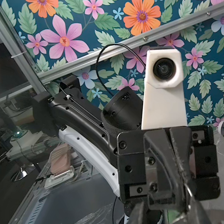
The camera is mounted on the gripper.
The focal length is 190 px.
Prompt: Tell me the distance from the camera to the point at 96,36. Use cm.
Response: 64.0

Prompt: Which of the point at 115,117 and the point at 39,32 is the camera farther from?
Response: point at 39,32

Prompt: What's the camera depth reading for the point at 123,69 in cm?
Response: 67.5

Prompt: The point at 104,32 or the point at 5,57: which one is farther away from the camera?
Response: point at 5,57

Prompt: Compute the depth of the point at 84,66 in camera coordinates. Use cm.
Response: 65.9

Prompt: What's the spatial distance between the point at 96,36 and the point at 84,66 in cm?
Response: 10.0

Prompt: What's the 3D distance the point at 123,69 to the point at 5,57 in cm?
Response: 43.4

